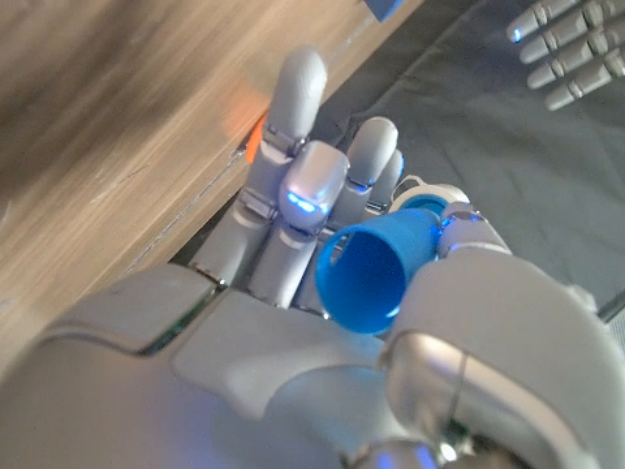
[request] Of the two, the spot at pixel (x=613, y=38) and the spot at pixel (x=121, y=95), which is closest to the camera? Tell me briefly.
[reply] The spot at pixel (x=121, y=95), I think.
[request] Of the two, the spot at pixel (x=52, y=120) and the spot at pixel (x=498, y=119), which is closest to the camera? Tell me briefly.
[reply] The spot at pixel (x=52, y=120), I think.
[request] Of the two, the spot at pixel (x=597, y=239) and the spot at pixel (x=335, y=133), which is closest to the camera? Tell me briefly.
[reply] The spot at pixel (x=335, y=133), I think.
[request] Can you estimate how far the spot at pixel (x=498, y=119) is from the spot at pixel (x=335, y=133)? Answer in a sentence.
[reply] The distance is about 34.5 centimeters.
